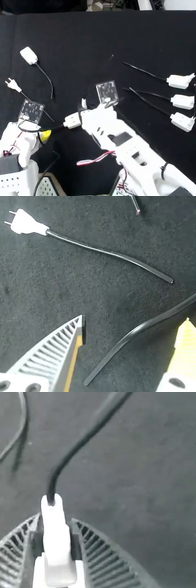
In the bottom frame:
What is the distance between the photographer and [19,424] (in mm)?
216

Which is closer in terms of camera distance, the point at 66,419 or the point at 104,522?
the point at 104,522

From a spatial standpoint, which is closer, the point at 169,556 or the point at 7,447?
the point at 169,556

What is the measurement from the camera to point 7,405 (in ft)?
0.748

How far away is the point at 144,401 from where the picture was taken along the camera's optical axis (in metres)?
0.201

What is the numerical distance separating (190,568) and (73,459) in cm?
10.2

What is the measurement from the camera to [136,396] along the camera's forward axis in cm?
20.5

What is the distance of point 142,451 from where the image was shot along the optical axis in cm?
18.4

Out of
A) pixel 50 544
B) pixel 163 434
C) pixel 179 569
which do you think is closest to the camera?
pixel 50 544

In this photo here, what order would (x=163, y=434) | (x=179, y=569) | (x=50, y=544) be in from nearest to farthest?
(x=50, y=544), (x=179, y=569), (x=163, y=434)

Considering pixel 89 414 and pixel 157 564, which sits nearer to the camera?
pixel 157 564

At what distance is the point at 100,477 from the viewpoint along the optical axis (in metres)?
0.182

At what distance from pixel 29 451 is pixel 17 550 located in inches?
4.52

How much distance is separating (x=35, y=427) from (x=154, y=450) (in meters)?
0.095

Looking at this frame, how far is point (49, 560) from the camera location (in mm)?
118

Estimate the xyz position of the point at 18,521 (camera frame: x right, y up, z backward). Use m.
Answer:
(-0.054, -0.021, -0.179)

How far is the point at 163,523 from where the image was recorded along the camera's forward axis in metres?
0.162

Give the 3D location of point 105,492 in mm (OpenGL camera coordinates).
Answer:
(5, -2, -177)

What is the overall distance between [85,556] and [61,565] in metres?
0.019

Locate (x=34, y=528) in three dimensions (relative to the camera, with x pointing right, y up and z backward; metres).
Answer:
(-0.028, -0.017, -0.118)

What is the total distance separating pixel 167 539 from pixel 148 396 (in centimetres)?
10.6

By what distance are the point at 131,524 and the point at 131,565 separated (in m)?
0.070

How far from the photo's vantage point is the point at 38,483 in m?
0.189
